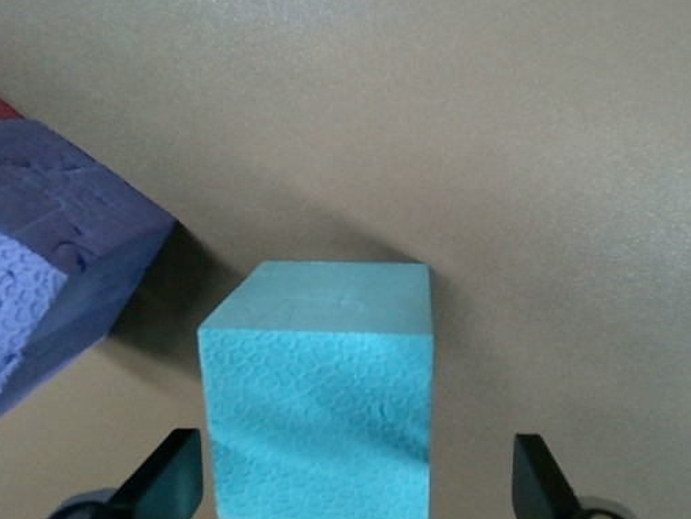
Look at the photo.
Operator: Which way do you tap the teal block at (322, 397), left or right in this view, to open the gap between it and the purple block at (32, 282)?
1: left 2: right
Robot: 2
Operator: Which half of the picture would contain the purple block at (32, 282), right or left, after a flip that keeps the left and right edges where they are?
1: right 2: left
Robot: 2
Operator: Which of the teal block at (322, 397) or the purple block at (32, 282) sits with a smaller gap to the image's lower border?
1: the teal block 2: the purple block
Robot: 1
